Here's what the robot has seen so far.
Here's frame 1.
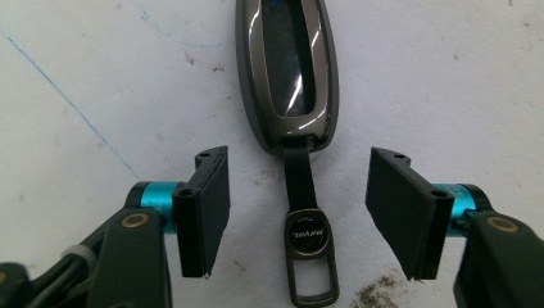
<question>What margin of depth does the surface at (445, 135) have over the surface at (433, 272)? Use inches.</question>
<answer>2.3 inches</answer>
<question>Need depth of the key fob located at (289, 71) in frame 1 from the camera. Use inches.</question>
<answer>4.5 inches</answer>
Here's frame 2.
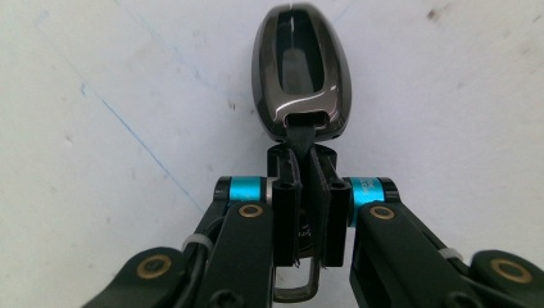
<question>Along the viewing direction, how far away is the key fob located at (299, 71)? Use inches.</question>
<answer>4.6 inches</answer>
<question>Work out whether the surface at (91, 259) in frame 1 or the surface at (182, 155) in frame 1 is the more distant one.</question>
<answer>The surface at (182, 155) in frame 1</answer>
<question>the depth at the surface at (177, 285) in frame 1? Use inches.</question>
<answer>4.7 inches</answer>
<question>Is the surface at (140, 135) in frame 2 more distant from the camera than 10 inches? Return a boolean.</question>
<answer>False</answer>
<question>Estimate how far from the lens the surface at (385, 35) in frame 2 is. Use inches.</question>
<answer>6.3 inches</answer>
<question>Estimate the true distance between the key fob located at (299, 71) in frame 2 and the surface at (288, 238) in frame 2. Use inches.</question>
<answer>2.7 inches</answer>
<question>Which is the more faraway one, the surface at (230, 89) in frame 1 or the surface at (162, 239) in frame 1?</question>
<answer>The surface at (230, 89) in frame 1</answer>
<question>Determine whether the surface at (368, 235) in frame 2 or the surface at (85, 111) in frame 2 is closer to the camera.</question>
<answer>The surface at (368, 235) in frame 2</answer>
